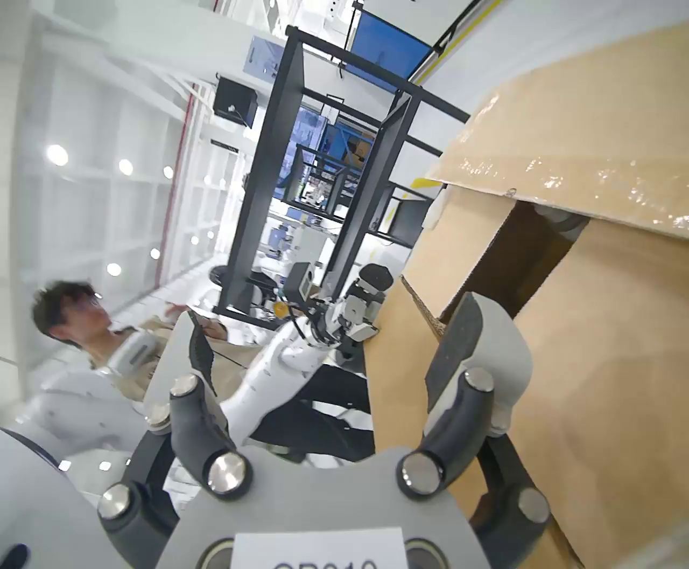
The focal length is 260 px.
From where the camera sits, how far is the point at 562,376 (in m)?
0.127

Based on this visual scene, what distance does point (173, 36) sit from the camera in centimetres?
281.3

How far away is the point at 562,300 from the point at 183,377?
7.25 inches

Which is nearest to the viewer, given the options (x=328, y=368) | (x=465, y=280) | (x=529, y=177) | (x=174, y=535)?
(x=174, y=535)

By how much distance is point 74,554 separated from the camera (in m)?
0.241

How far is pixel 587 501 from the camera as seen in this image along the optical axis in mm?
98

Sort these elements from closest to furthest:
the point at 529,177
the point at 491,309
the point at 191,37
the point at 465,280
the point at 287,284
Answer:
1. the point at 491,309
2. the point at 529,177
3. the point at 465,280
4. the point at 287,284
5. the point at 191,37

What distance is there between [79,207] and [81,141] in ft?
2.855

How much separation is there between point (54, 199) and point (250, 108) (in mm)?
2678

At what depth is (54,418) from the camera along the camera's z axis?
0.343 metres

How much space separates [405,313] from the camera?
308 mm

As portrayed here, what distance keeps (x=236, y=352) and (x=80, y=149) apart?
4290 mm

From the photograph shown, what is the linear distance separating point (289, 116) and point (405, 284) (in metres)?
0.704

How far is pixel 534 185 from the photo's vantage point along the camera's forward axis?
6.26 inches

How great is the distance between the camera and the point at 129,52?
114.14 inches

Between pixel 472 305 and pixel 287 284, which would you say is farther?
pixel 287 284

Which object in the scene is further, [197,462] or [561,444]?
[561,444]

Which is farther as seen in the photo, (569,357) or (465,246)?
(465,246)

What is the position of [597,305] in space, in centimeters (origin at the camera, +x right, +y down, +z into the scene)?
(12.8, 0.9, 12.2)

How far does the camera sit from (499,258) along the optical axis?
0.732 feet

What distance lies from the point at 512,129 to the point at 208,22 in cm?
427.2

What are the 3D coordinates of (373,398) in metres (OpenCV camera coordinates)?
(0.040, 0.129, 0.301)

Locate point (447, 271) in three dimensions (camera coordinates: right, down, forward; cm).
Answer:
(10.7, -1.4, 25.6)
